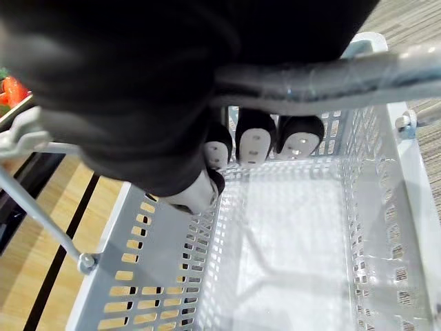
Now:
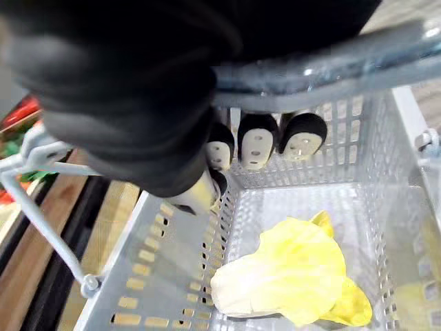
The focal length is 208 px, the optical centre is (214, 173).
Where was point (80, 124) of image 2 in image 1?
on the gripper
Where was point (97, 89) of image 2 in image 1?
on the gripper
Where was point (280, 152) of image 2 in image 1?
on the gripper
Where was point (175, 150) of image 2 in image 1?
on the gripper
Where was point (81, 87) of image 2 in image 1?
on the gripper
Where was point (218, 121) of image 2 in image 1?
on the gripper
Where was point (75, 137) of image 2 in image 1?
on the gripper
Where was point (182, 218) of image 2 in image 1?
hidden
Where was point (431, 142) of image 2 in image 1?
moved
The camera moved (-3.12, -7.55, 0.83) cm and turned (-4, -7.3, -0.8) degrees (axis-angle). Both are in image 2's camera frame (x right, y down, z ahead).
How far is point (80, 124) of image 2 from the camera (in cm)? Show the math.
Match in image 1: it moves with the camera, so can't triangulate
Estimated depth ≈ 5.1 cm
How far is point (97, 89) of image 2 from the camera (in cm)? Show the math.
Match in image 1: it moves with the camera, so can't triangulate
Estimated depth ≈ 4.3 cm
